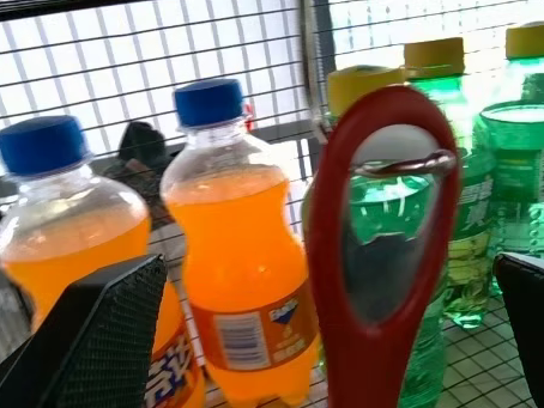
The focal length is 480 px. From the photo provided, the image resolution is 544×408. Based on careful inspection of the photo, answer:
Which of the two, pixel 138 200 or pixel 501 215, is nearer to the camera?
pixel 138 200

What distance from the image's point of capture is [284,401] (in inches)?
9.48

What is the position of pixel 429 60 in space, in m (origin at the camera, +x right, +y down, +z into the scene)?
(0.081, -0.073, 0.243)

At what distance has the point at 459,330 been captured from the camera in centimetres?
28.1

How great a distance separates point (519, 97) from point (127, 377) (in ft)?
0.874

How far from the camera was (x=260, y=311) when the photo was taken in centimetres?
21.8

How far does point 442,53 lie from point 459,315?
0.151 metres

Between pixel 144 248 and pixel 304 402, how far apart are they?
0.399 feet

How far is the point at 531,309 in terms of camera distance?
0.083 m

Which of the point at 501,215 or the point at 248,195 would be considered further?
the point at 501,215

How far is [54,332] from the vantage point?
6.6 cm

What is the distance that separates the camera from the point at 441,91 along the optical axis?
247 millimetres

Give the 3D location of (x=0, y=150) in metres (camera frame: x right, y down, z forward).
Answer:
(-0.098, -0.019, 0.176)

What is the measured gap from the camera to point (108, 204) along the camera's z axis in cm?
19.5

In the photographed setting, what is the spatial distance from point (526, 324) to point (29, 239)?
168 mm

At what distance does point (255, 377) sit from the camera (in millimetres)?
228
